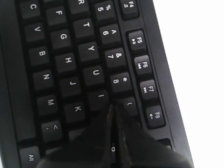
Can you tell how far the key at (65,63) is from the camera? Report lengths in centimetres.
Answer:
Approximately 13.1 cm.
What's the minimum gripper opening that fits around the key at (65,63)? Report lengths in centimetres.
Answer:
roughly 1.4 cm
